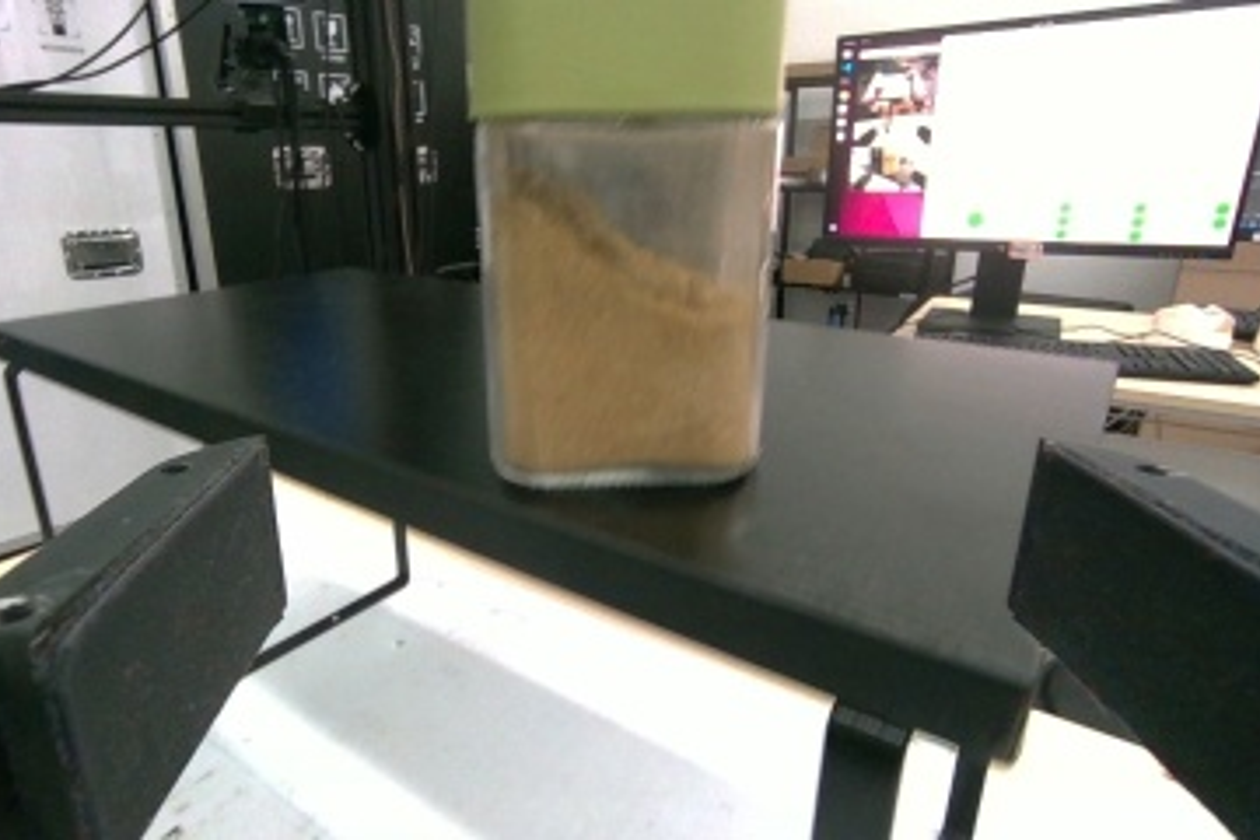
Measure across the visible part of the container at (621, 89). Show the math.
Actual size ≈ 5.6 cm
Edge pixels: (484, 243), (768, 243)
Apparent size = 768 − 484 = 284 px
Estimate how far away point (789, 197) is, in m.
3.123
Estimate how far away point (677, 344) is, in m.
0.150
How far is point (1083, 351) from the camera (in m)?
1.133
